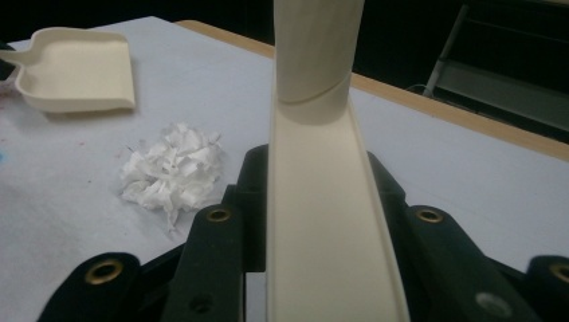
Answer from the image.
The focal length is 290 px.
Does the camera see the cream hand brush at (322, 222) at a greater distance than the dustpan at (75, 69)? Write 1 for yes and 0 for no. 0
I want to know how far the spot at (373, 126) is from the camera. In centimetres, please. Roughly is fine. 35 centimetres.
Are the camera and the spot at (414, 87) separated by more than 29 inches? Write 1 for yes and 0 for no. 1
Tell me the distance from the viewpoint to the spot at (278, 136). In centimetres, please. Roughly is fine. 9 centimetres.
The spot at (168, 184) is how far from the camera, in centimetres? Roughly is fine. 23 centimetres.
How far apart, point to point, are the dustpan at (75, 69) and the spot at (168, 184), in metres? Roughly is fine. 0.24 metres.
